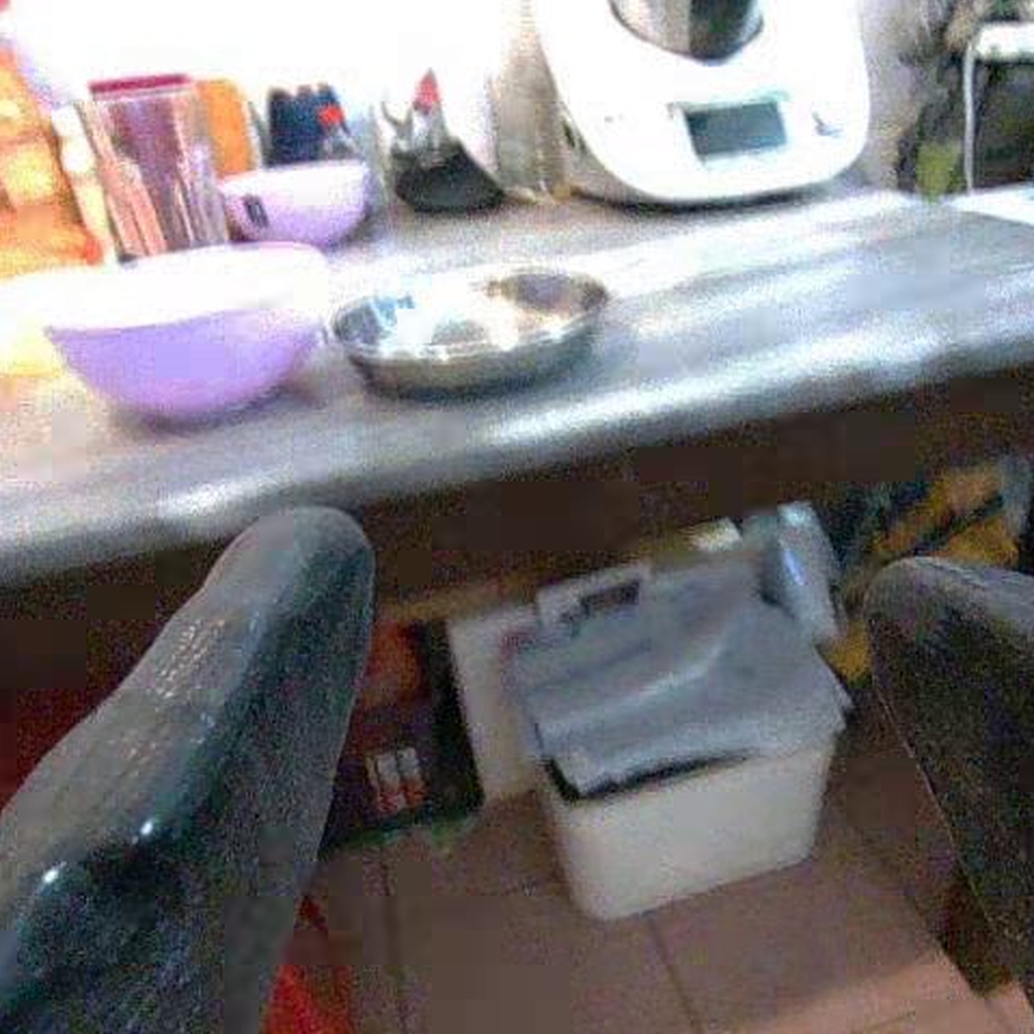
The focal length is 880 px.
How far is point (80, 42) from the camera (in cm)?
84.9
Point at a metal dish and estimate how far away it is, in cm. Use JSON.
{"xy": [471, 352], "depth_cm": 41.5}
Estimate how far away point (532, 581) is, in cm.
98.8
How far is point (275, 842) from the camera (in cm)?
7.2
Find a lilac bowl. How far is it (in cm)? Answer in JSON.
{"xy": [193, 333], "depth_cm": 39.7}
